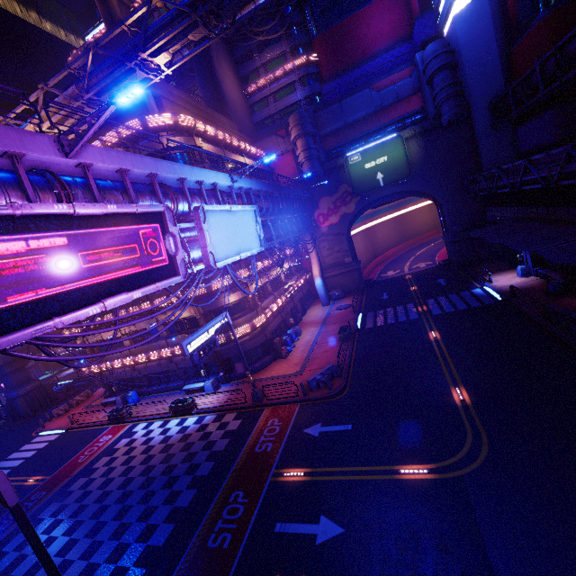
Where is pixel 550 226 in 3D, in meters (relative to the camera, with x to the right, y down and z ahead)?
(18.29, -4.30, 20.08)

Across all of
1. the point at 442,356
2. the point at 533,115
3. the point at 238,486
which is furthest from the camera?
the point at 533,115

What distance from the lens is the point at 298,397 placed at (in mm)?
20453

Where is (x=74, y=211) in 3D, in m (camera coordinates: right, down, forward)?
(-5.87, -2.11, 7.91)

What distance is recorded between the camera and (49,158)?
8250mm

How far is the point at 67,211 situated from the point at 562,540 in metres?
17.0

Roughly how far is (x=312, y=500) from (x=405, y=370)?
1059cm

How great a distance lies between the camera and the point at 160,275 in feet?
36.0

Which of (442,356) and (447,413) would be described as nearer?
(447,413)

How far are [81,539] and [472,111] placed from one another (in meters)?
49.4

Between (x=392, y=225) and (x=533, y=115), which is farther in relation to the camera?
(x=392, y=225)

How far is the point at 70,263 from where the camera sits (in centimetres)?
786

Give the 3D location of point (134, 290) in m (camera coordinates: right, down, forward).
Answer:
(-5.22, 0.08, 9.79)

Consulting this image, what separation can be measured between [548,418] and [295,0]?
183ft

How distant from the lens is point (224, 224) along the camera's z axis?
52.0 ft

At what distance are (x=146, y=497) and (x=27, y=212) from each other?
16440 mm

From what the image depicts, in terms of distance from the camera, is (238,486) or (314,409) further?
(314,409)

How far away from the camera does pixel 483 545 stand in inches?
356

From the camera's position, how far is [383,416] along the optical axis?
16.1 m

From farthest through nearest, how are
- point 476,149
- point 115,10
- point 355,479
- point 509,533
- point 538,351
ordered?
point 115,10 → point 476,149 → point 538,351 → point 355,479 → point 509,533

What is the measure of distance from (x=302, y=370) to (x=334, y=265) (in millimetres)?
22264

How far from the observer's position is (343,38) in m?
44.2

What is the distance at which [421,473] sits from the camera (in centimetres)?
1205
